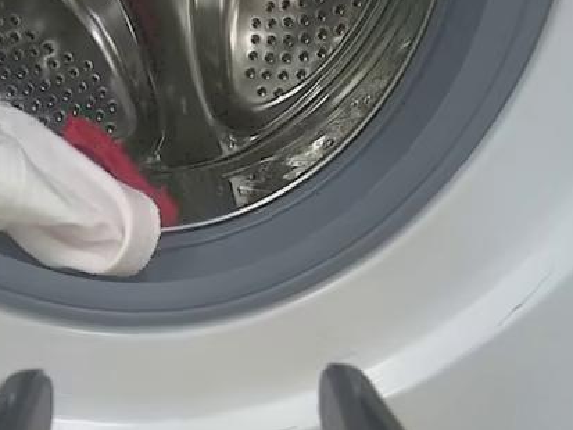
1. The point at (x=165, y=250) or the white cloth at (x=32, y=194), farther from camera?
The point at (x=165, y=250)
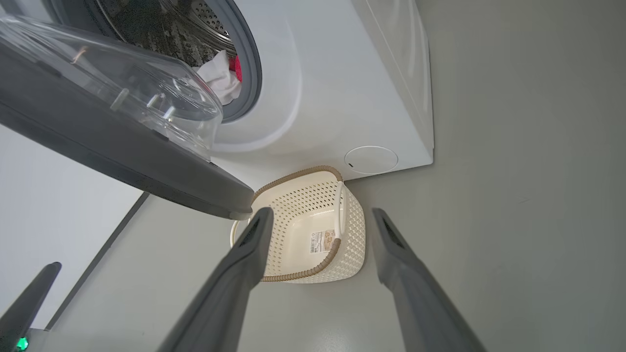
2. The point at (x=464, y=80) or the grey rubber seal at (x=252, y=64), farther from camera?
The point at (x=464, y=80)
